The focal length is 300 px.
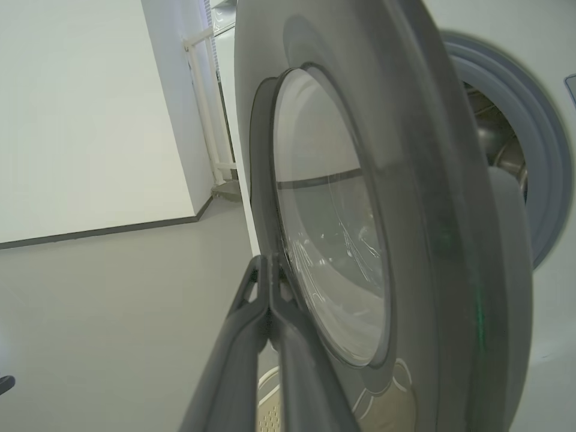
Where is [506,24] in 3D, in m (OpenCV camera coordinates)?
(0.174, -0.153, 0.240)

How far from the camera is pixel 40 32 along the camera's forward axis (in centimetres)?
113.4

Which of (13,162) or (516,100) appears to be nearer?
(516,100)

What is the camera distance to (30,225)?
146.0 cm

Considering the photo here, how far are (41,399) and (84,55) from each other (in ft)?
4.29

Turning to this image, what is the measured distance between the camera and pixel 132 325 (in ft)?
2.75

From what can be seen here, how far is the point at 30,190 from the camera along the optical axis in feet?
4.54

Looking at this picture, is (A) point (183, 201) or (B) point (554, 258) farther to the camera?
(A) point (183, 201)

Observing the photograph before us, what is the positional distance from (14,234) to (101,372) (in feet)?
4.46

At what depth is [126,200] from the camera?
144.1cm

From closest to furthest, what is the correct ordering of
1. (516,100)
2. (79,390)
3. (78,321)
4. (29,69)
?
1. (516,100)
2. (79,390)
3. (78,321)
4. (29,69)

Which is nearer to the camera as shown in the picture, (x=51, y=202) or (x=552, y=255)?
(x=552, y=255)

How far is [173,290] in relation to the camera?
99.0 cm

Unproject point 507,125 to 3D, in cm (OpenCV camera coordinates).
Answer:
(18.9, -7.8, 26.4)

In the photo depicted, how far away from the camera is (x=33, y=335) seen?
0.82 metres

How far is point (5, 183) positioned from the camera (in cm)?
136.8

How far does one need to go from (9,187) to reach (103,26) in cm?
97.6

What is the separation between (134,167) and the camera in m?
1.37

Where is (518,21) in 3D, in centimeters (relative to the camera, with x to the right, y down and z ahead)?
(18.0, -15.2, 23.5)

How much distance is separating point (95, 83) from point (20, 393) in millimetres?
1208

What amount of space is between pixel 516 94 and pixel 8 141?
1.92 m

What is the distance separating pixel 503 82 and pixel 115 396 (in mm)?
850

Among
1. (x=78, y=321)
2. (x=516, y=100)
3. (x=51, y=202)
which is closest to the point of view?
(x=516, y=100)
